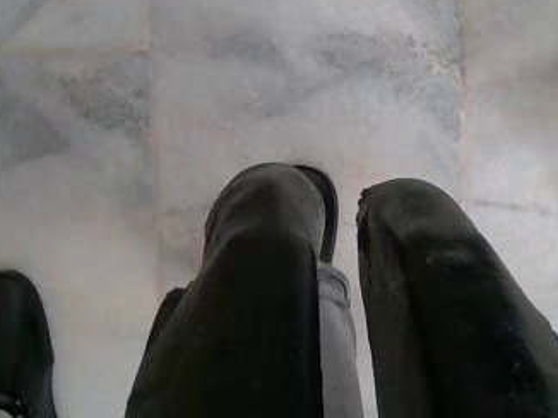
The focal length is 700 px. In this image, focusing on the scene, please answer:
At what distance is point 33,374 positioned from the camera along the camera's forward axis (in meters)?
0.645

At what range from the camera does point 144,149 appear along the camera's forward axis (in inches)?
25.52

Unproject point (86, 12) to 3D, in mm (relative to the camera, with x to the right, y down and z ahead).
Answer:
(-183, -185, 643)

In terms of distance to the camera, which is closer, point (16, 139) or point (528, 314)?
point (528, 314)

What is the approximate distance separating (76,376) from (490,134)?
17.65 inches

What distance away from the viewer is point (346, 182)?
0.635 m

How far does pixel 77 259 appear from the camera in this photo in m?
0.663

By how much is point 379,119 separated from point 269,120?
3.95 inches

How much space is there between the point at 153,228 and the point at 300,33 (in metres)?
0.227

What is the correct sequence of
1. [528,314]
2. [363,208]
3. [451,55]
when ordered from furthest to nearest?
[451,55] > [363,208] > [528,314]

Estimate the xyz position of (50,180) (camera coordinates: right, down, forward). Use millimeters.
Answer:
(-219, -28, 660)

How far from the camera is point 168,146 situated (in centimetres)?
64.6

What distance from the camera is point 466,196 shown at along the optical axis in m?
0.626

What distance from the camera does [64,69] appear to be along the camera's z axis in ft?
2.133

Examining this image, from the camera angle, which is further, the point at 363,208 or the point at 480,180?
the point at 480,180

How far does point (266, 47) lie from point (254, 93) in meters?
0.044

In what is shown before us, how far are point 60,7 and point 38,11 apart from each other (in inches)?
0.87

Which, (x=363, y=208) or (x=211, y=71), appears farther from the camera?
(x=211, y=71)

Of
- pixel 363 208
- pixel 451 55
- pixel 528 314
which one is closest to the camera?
pixel 528 314

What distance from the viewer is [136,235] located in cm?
65.5

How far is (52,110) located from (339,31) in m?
0.281

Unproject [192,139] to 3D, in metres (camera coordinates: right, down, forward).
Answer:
(-0.082, -0.065, 0.643)

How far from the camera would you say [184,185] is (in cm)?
64.7
